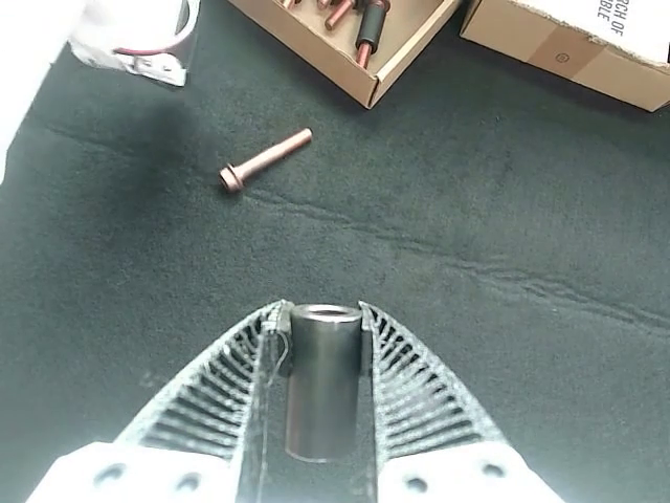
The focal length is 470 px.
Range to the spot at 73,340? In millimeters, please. 312 mm
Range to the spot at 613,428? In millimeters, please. 341 mm
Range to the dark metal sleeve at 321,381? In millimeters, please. 127 mm
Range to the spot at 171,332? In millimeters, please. 321 mm
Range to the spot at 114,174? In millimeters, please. 349 mm
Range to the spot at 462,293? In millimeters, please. 356 mm
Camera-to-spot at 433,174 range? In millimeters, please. 382 mm
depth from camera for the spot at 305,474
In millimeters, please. 307 mm
